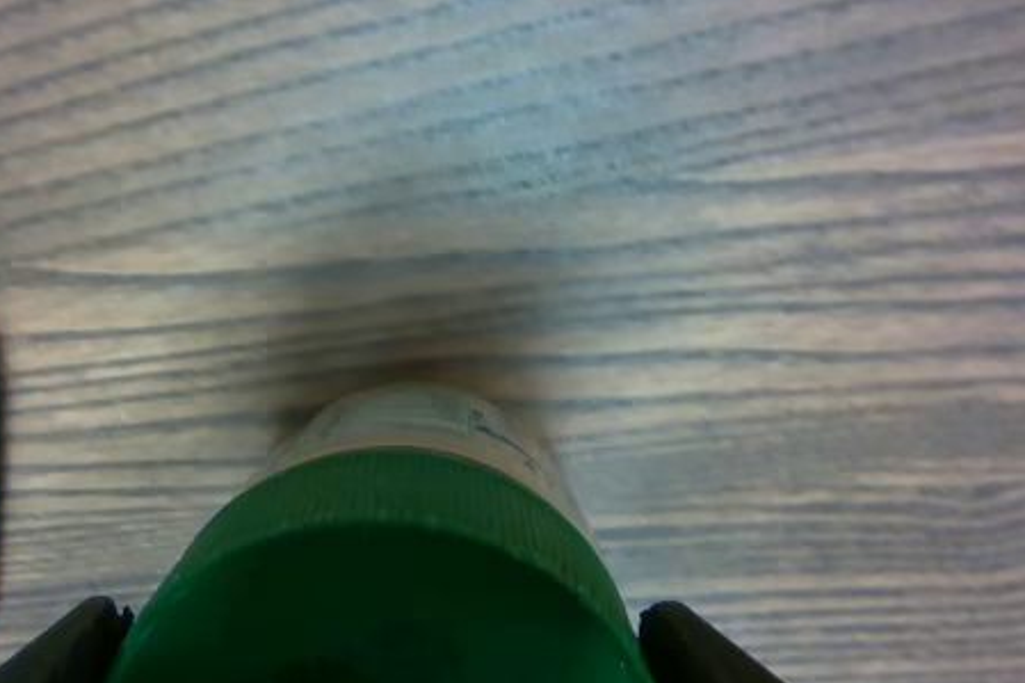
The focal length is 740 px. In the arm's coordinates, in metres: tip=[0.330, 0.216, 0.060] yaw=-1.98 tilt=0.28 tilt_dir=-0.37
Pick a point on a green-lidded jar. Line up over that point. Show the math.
Green-lidded jar: at (380, 638)
Spot straight below the gripper: (405, 640)
Gap right in the image ≈ -0.002 m
Gap up in the image ≈ 0.013 m
Image right, in the arm's axes = (cos(yaw), sin(yaw)) = (cos(-1.98), sin(-1.98)) = (-0.398, -0.917)
Image up, in the arm's axes = (-sin(yaw), cos(yaw)) = (0.917, -0.398)
Move = gap right * image right + gap up * image up = -0.002 * (-0.398, -0.917) + 0.013 * (0.917, -0.398) = (0.013, -0.003) m
New position = tip + move = (0.330, 0.216) + (0.013, -0.003) = (0.343, 0.213) m
Length of the move = sqrt(0.013^2 + (-0.003)^2) = 0.013 m
Lined up before moving (within 0.02 m)? 0.013 < 0.02, so yes
